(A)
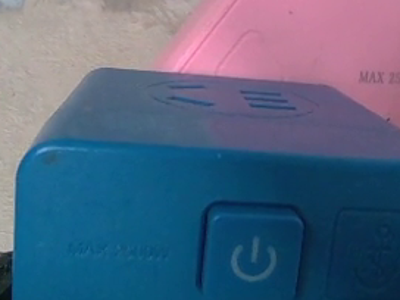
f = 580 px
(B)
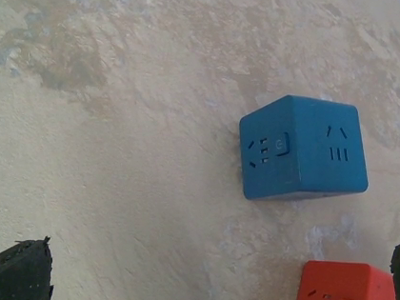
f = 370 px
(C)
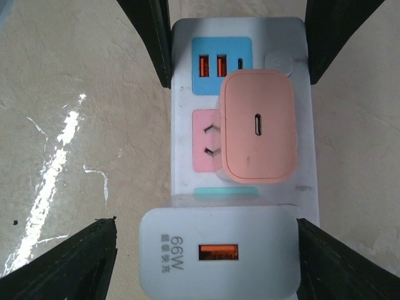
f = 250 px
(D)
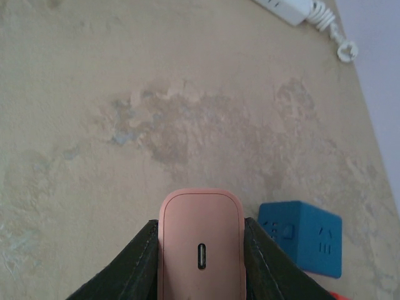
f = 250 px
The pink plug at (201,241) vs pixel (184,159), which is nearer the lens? Closer: the pink plug at (201,241)
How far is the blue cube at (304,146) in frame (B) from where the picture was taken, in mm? Depth: 216 millimetres.
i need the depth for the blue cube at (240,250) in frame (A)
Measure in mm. 73 millimetres, roughly.
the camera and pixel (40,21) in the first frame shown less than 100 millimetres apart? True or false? false
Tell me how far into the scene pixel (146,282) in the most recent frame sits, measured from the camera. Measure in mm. 74 millimetres, roughly.
